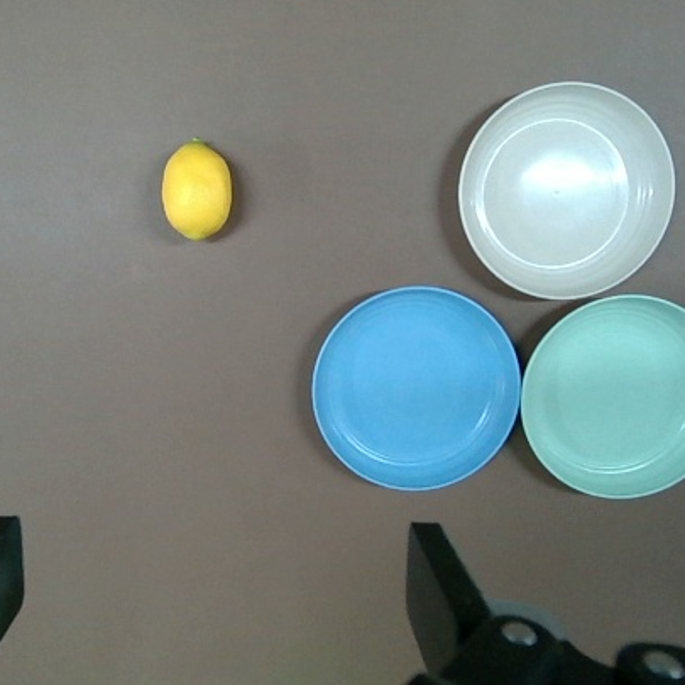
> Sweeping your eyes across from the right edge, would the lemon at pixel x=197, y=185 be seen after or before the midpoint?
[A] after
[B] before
A
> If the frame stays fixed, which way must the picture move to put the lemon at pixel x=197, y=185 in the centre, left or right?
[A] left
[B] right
B
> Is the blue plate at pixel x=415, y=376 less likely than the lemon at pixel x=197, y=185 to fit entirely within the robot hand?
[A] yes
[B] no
A
